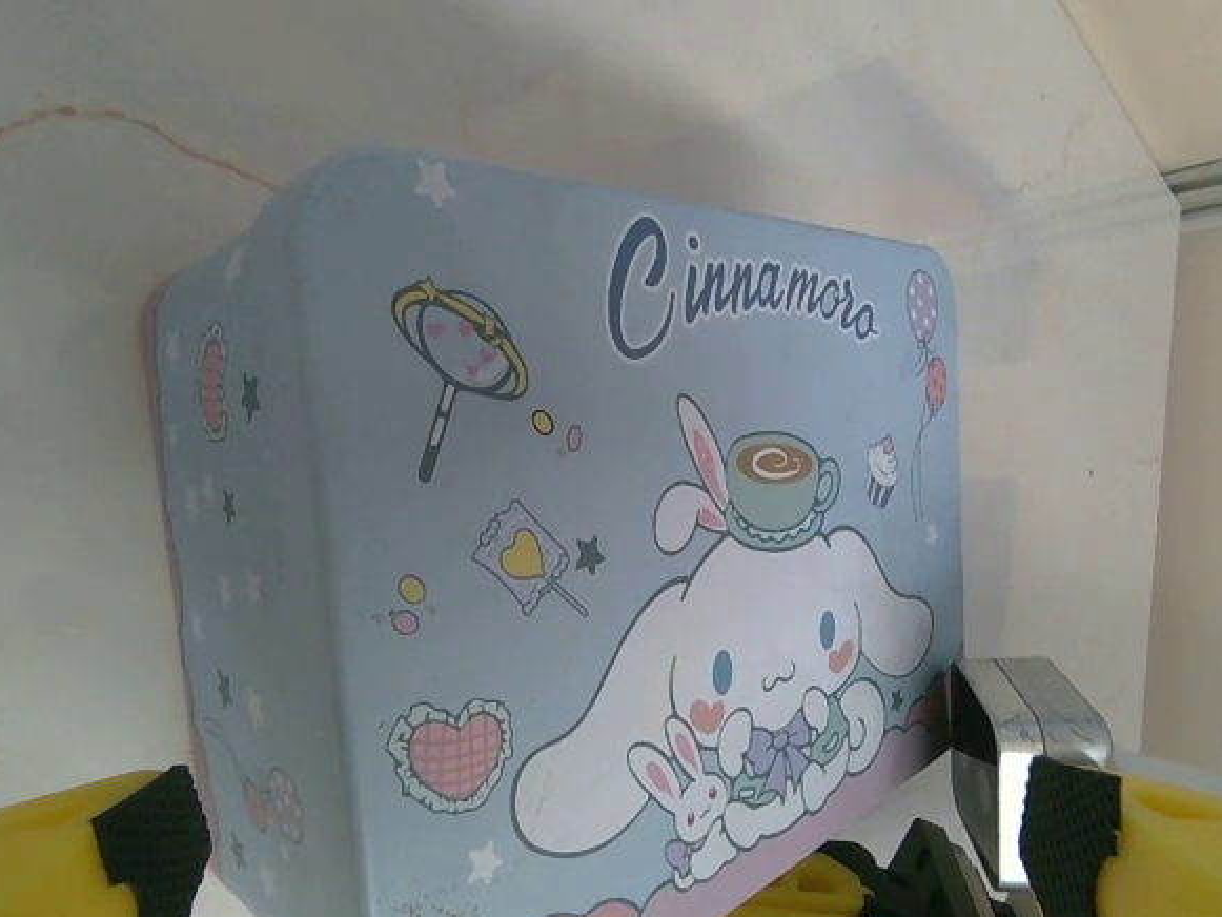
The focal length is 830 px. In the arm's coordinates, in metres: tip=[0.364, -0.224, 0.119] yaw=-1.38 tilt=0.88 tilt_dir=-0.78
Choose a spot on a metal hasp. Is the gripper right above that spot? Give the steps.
Metal hasp: pixel (1016, 709)
Going straight down, the gripper lands at: (473, 763)
Offset right in the image: about 0.124 m
Offset up in the image: about -0.011 m, after correcting for the viewing angle (in raw pixels, the point is above the landing spot)
Image right, in the arm's axes = (cos(yaw), sin(yaw)) = (cos(-1.38), sin(-1.38)) = (0.190, -0.982)
Image up, in the arm's axes = (-sin(yaw), cos(yaw)) = (0.982, 0.190)
Move = offset right * image right + offset up * image up = 0.124 * (0.190, -0.982) + (-0.011) * (0.982, 0.190) = (0.013, -0.124) m
Target = tip + move = (0.364, -0.224) + (0.013, -0.124) = (0.377, -0.348) m
Length of the move = sqrt(0.013^2 + (-0.124)^2) = 0.125 m
Lined up (within 0.02 m)? 0.125 >= 0.02, so no
